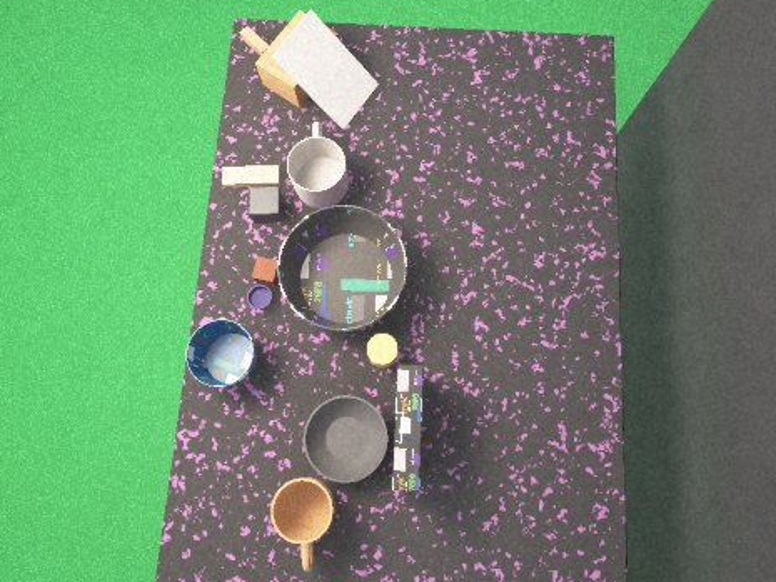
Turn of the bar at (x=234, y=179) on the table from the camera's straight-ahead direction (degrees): 87 degrees
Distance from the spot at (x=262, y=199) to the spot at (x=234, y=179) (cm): 7.3 centimetres
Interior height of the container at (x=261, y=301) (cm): 1.2 centimetres
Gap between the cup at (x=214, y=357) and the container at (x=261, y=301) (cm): 3.7 centimetres
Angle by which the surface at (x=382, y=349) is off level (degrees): 0 degrees
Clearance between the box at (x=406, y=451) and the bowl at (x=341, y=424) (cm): 0.9 centimetres
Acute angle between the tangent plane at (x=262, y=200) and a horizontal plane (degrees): 0 degrees
